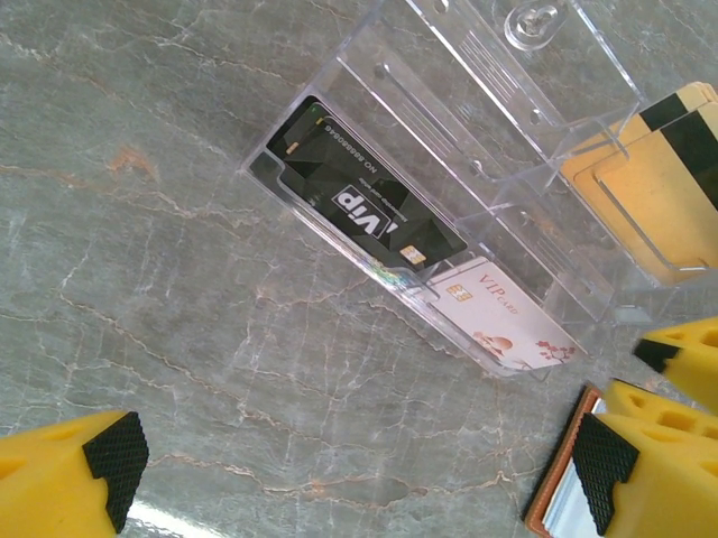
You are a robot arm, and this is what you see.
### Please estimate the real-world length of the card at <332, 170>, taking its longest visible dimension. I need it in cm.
9.4 cm

